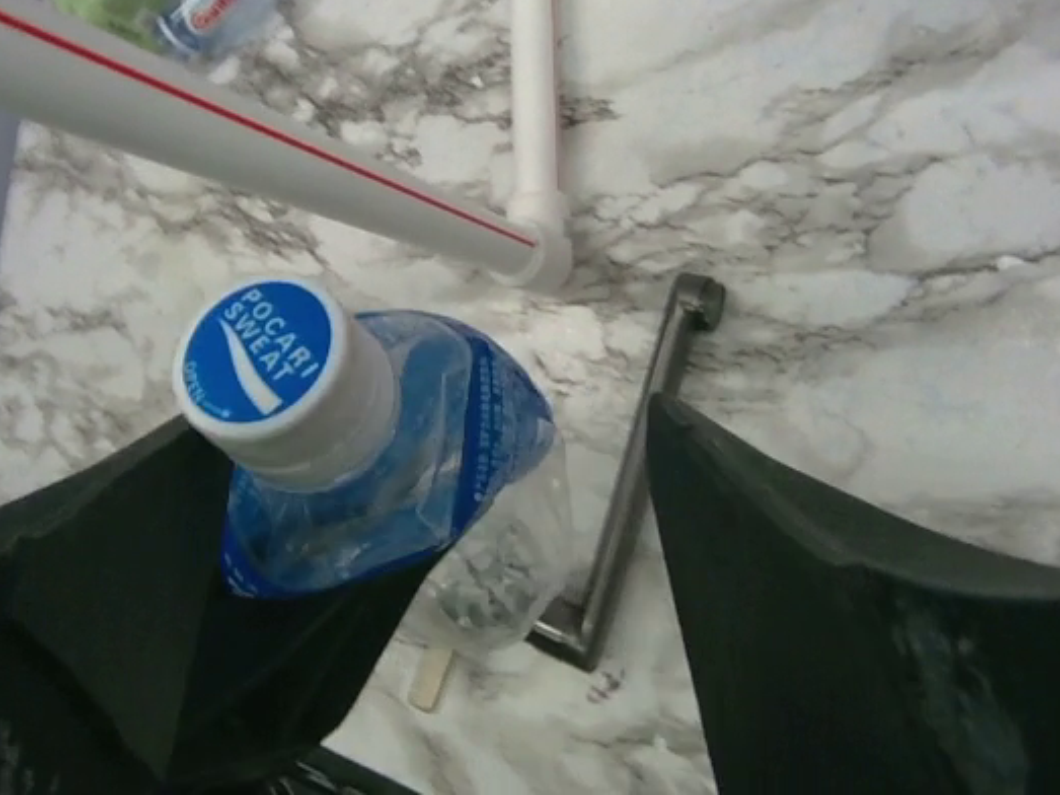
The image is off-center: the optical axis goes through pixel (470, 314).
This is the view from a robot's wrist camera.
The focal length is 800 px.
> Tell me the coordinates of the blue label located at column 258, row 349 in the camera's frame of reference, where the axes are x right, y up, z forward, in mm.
[-33, -6, 123]
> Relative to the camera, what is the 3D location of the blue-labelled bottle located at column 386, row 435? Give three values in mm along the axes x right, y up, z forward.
[-14, -21, 137]
